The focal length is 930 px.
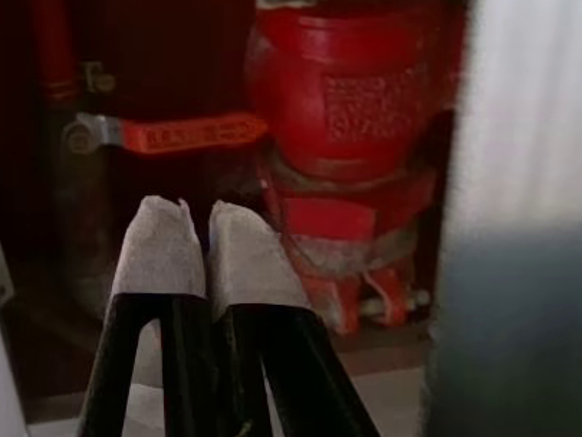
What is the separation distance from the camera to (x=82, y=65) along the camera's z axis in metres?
0.490

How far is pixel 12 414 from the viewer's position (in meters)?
0.491

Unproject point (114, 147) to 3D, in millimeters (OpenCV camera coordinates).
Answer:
(-101, -40, 523)

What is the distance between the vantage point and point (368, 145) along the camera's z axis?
500mm

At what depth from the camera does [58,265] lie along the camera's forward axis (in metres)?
0.555

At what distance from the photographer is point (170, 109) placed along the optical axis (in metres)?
0.546

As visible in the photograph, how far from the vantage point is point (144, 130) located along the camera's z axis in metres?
0.474

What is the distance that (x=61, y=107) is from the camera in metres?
0.482

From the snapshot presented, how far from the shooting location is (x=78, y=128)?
18.79 inches

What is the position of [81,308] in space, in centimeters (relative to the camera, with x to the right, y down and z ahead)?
(-12.9, 5.5, 56.0)

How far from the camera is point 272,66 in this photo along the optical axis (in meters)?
0.486
